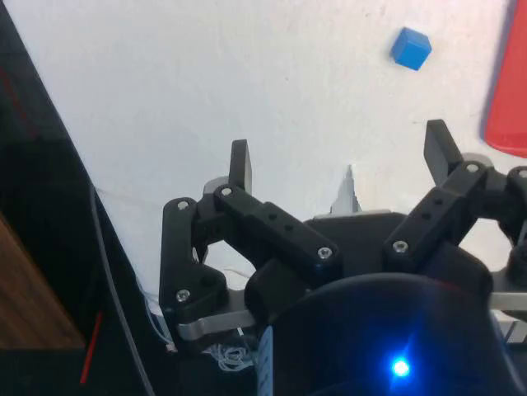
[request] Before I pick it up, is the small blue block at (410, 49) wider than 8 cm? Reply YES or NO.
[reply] NO.
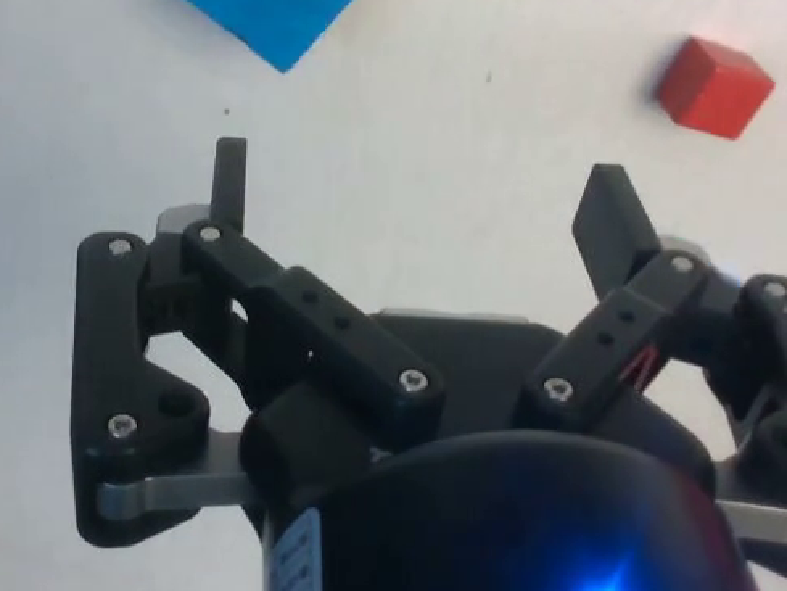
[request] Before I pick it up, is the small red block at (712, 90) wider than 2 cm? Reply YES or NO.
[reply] YES.
